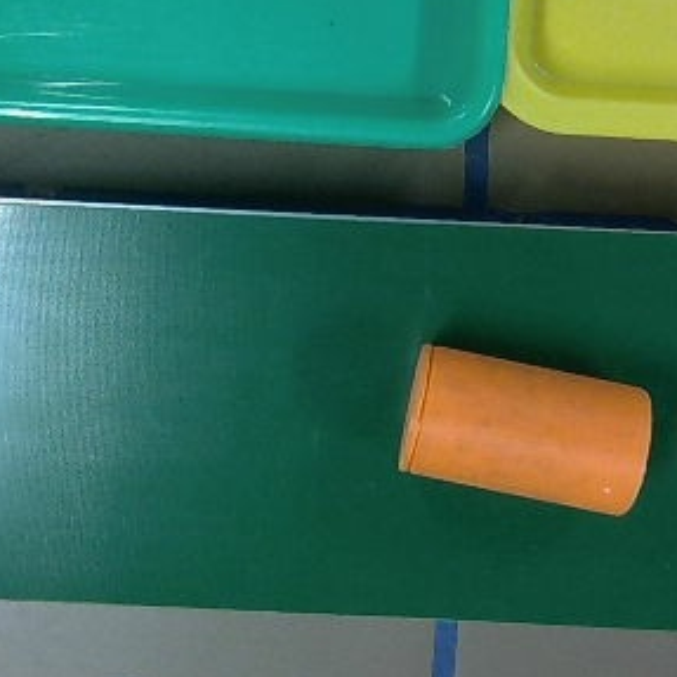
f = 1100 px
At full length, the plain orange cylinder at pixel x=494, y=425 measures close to 8.5 centimetres.
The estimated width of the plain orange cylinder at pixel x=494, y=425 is 4.5 centimetres.
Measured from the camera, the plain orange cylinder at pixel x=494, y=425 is 37.9 centimetres away.
